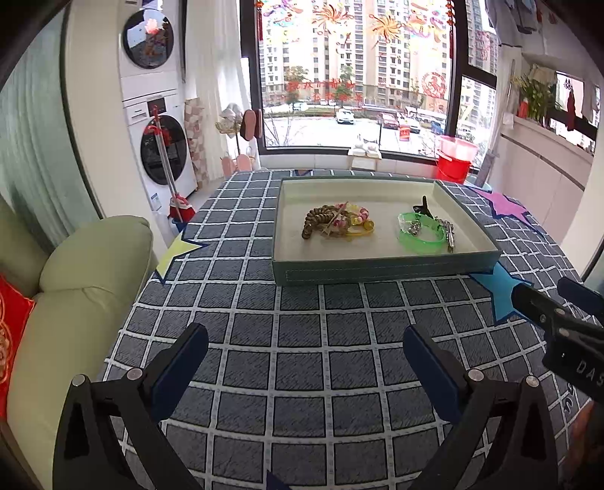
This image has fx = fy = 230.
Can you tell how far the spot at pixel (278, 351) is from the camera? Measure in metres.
0.184 m
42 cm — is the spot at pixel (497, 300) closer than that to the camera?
yes
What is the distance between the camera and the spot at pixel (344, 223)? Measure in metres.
0.288 m
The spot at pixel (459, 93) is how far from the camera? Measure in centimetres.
131.0 cm
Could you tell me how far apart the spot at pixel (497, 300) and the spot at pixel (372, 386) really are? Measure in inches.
7.6 in
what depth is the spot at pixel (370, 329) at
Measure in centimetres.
19.7 cm
